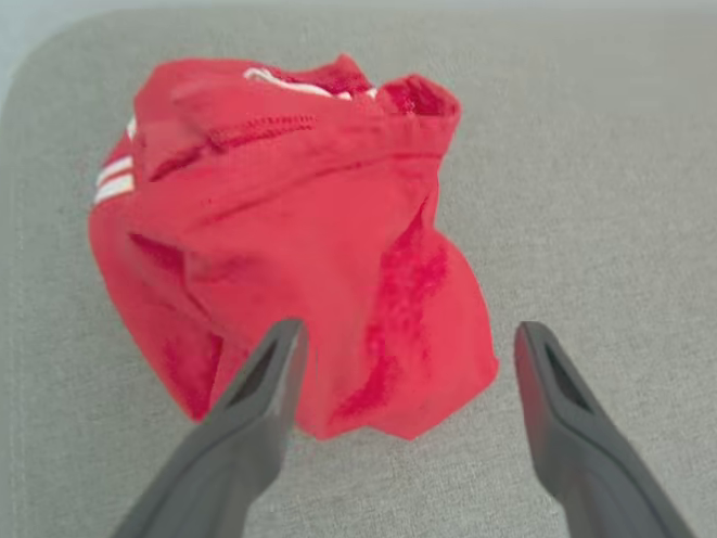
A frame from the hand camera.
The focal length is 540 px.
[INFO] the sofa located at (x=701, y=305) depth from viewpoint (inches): 12.1
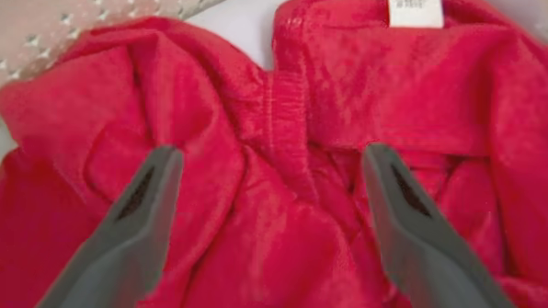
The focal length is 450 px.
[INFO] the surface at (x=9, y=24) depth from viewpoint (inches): 5.1
